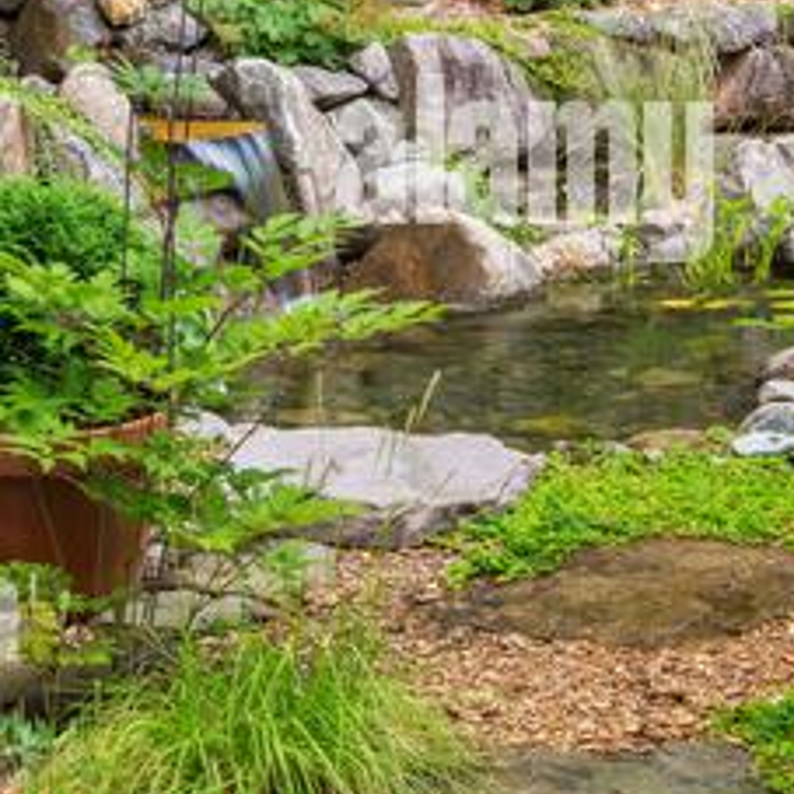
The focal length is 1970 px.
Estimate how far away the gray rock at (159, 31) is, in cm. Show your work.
Opposite edges: (122, 34), (207, 32)
Actual size ≈ 34.9 cm
Apparent size = √((207 − 122)² + (34 − 32)²) = 85 px
Depth = focal length × actual size / apparent size = 1970 × 34.9 / 85 = 808.9 cm
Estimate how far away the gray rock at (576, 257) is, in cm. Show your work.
Opposite edges: (534, 258), (621, 244)
Actual size ≈ 34.0 cm
Apparent size = √((621 − 534)² + (258 − 244)²) = 88 px
Depth = focal length × actual size / apparent size = 1970 × 34.0 / 88 = 761.1 cm
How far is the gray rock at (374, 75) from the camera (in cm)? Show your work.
Opposite edges: (363, 47), (394, 101)
Actual size ≈ 26.3 cm
Apparent size = √((394 − 363)² + (101 − 47)²) = 62 px
Depth = focal length × actual size / apparent size = 1970 × 26.3 / 62 = 835.7 cm
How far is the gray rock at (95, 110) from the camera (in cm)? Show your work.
Opposite edges: (68, 69), (135, 144)
Actual size ≈ 37.3 cm
Apparent size = √((135 − 68)² + (144 − 69)²) = 101 px
Depth = focal length × actual size / apparent size = 1970 × 37.3 / 101 = 727.5 cm
